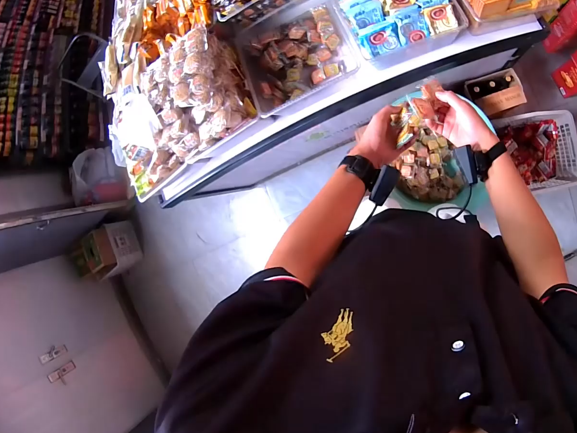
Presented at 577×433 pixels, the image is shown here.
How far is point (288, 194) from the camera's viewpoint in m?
1.633

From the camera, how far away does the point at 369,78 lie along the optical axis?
739mm

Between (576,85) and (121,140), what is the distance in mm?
2053

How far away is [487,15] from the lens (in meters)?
0.489

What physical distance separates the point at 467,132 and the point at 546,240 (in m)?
0.233

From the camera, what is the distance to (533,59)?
42.79 inches

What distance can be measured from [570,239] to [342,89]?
146.7cm

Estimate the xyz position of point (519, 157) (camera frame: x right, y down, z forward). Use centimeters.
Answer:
(106.8, -27.8, 105.7)

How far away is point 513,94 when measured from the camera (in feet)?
2.834

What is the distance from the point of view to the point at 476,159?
16.18 inches

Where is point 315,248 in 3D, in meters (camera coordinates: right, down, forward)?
(0.037, 0.045, 0.412)

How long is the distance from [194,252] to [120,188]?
3.375 ft

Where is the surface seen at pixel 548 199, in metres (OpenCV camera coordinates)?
(1.355, -0.078, 1.120)

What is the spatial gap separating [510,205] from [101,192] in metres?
2.619

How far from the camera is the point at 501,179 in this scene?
15.62 inches

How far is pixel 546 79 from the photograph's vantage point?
104.4 cm

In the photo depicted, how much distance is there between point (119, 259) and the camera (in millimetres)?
2413

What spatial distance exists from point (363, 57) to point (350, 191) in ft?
1.417
